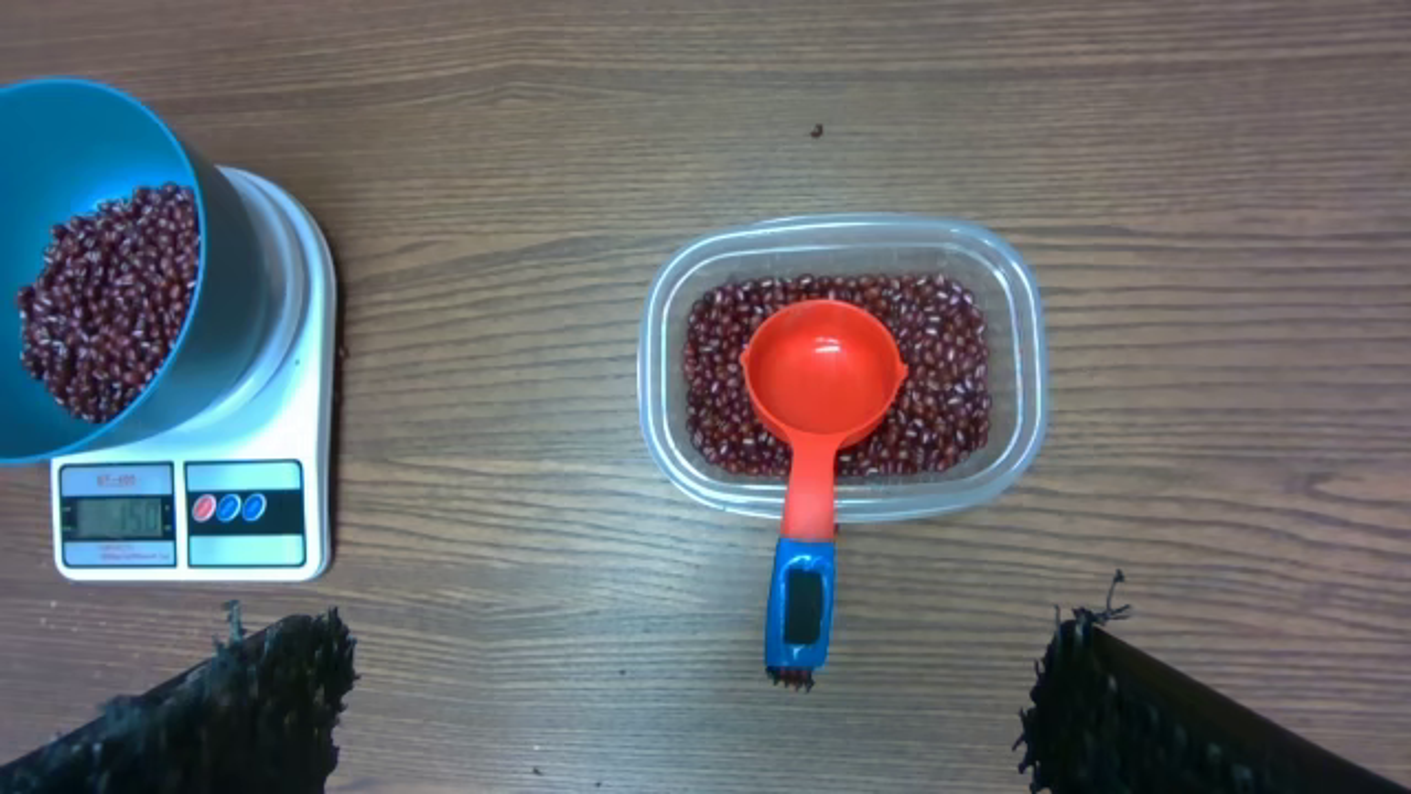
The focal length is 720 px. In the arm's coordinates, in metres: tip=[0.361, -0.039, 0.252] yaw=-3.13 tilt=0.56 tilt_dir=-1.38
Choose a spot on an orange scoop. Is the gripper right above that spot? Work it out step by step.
Orange scoop: pixel (825, 371)
Going straight down, the gripper lands at: (757, 528)
Gap right in the image ≈ 0.031 m
Gap up in the image ≈ 0.071 m
Image right, in the arm's axes = (cos(yaw), sin(yaw)) = (cos(-3.13), sin(-3.13)) = (-1.000, -0.012)
Image up, in the arm's axes = (-sin(yaw), cos(yaw)) = (0.012, -1.000)
Move = gap right × image right + gap up × image up = 0.031 × (-1.000, -0.012) + 0.071 × (0.012, -1.000) = (-0.030, -0.071) m
Target = tip + move = (0.361, -0.039) + (-0.030, -0.071) = (0.331, -0.110) m
Length of the move = √((-0.030)² + (-0.071)²) = 0.077 m
Lined up (within 0.02 m)? 0.077 ≥ 0.02, so no
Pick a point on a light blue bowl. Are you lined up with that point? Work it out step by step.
Light blue bowl: pixel (91, 146)
Going straight down, the gripper lands at: (757, 528)
Gap right in the image ≈ -0.321 m
Gap up in the image ≈ 0.181 m
Image right, in the arm's axes = (cos(yaw), sin(yaw)) = (cos(-3.13), sin(-3.13)) = (-1.000, -0.012)
Image up, in the arm's axes = (-sin(yaw), cos(yaw)) = (0.012, -1.000)
Move = gap right × image right + gap up × image up = -0.321 × (-1.000, -0.012) + 0.181 × (0.012, -1.000) = (0.323, -0.177) m
Target = tip + move = (0.361, -0.039) + (0.323, -0.177) = (0.684, -0.216) m
Length of the move = √(0.323² + (-0.177)²) = 0.368 m
Lined up (within 0.02 m)? 0.368 ≥ 0.02, so no
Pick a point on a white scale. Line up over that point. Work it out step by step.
White scale: pixel (192, 506)
Going straight down, the gripper lands at: (757, 528)
Gap right in the image ≈ -0.294 m
Gap up in the image ≈ 0.007 m
Image right, in the arm's axes = (cos(yaw), sin(yaw)) = (cos(-3.13), sin(-3.13)) = (-1.000, -0.012)
Image up, in the arm's axes = (-sin(yaw), cos(yaw)) = (0.012, -1.000)
Move = gap right × image right + gap up × image up = -0.294 × (-1.000, -0.012) + 0.007 × (0.012, -1.000) = (0.294, -0.003) m
Target = tip + move = (0.361, -0.039) + (0.294, -0.003) = (0.655, -0.042) m
Length of the move = √(0.294² + (-0.003)²) = 0.294 m
Lined up to begin with (within 0.02 m)? 0.294 ≥ 0.02, so no
